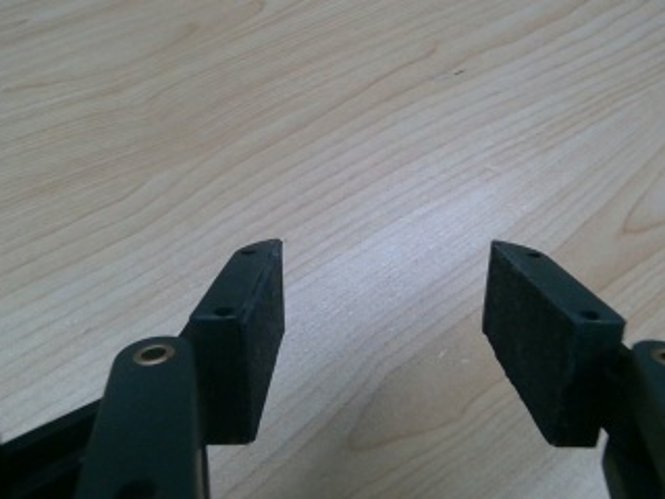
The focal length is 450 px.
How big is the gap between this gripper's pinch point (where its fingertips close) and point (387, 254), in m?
0.054

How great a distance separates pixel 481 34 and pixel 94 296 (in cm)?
22.4

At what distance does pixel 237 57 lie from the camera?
0.762 feet

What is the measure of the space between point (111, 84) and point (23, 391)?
5.88 inches

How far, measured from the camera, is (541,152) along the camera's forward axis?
19.1cm

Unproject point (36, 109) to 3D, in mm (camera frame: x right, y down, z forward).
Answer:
(-139, -66, 213)

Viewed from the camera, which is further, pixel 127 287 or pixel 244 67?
pixel 244 67

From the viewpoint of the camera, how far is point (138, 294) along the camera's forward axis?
160 millimetres

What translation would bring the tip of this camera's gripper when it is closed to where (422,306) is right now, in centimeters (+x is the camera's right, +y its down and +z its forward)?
(1.9, 1.2, 4.2)

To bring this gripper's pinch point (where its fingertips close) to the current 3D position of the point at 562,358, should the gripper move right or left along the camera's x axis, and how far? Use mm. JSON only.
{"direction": "right", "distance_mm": 24}

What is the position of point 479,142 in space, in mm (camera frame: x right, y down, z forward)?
(64, -47, 196)

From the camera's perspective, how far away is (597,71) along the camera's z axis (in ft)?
0.721

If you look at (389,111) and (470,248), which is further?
(389,111)

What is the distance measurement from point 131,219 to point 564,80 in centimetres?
20.8

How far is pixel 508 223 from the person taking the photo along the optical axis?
0.172 meters

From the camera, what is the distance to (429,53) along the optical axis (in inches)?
9.07

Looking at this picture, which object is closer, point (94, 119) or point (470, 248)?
point (470, 248)

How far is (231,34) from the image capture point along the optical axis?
0.799 ft

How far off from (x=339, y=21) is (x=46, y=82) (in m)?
0.153

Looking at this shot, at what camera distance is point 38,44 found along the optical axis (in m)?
0.242

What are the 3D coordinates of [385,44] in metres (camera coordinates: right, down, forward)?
(0.028, -0.107, 0.236)

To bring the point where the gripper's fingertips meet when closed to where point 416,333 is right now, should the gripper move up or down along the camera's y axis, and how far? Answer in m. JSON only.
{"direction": "down", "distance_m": 0.020}

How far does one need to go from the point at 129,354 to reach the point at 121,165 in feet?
0.480

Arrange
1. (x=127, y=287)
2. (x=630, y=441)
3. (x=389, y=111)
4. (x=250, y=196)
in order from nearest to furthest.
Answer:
(x=630, y=441) < (x=127, y=287) < (x=250, y=196) < (x=389, y=111)

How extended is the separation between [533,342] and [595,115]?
0.168 m

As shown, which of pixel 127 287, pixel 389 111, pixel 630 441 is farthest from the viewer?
pixel 389 111

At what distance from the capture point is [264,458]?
0.130 metres
